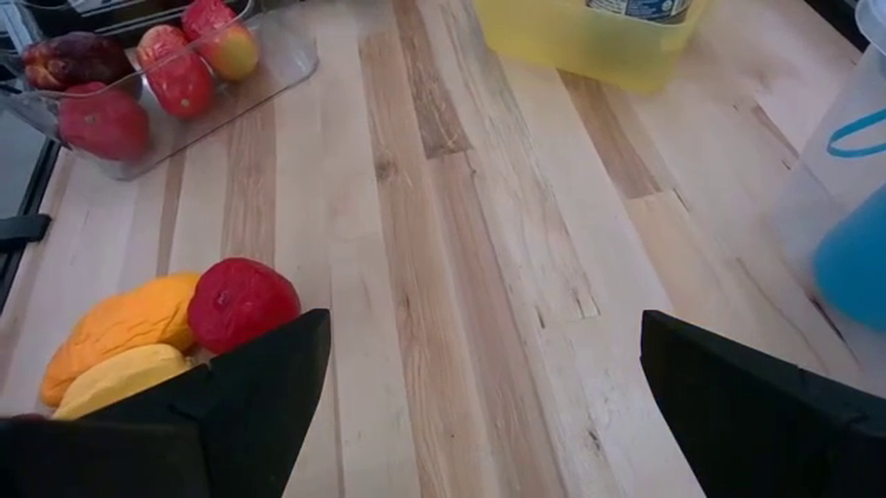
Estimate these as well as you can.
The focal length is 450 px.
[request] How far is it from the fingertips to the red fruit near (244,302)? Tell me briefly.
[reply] Around 8.3 inches to the red fruit near (244,302).
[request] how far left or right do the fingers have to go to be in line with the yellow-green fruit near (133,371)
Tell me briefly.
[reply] For the yellow-green fruit near (133,371): 7.7 inches left.
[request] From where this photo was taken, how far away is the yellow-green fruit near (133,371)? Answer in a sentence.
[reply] The depth is 10.5 inches.
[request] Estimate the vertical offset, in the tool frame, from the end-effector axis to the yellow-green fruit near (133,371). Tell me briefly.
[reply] Should be 4.1 inches down.
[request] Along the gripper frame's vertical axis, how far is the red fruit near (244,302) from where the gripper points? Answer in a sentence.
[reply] It's 2.7 inches down in the gripper's frame.
